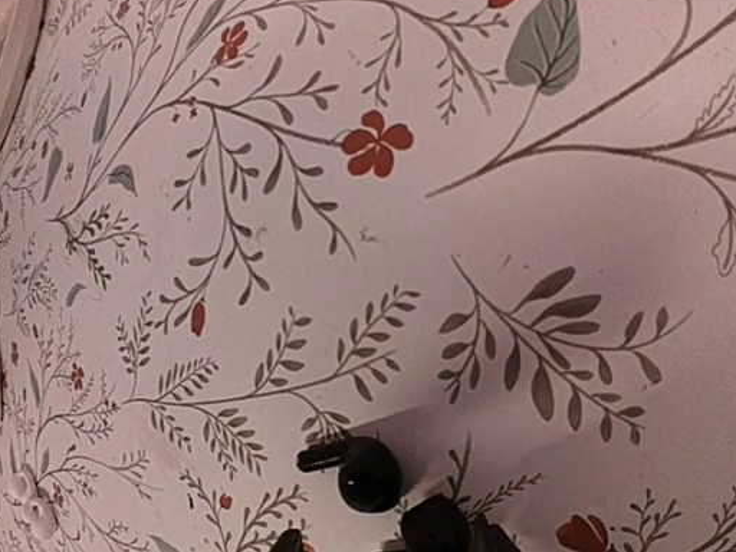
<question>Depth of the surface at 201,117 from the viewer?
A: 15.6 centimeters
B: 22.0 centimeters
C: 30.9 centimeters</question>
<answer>A</answer>
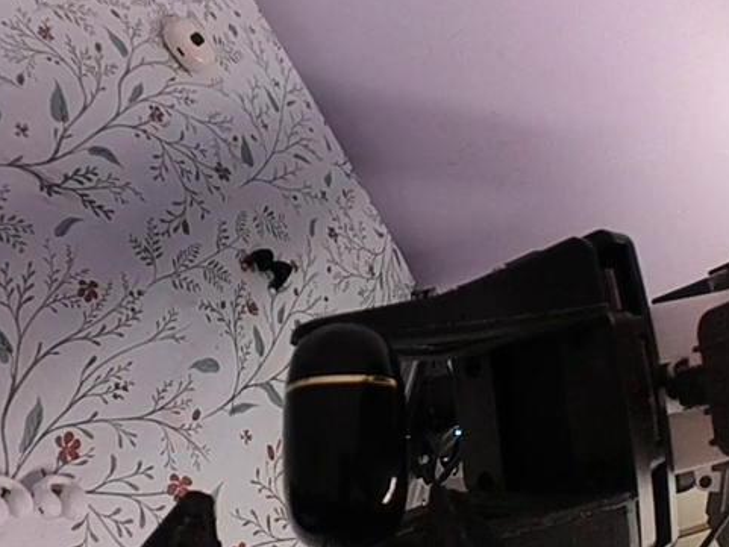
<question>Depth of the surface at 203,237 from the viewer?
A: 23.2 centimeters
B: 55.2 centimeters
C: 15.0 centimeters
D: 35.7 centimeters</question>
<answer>D</answer>
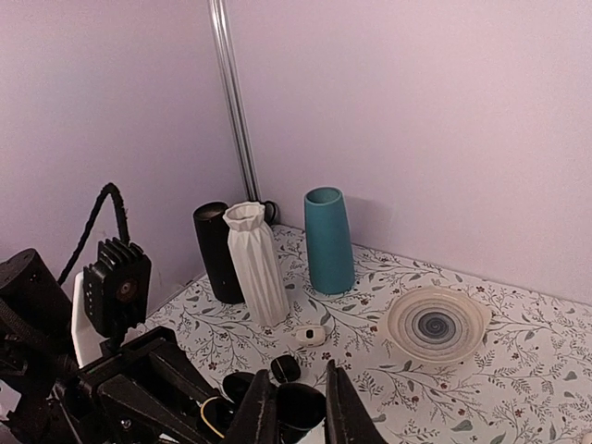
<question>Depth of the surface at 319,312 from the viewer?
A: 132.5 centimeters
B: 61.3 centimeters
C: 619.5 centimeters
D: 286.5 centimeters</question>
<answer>B</answer>
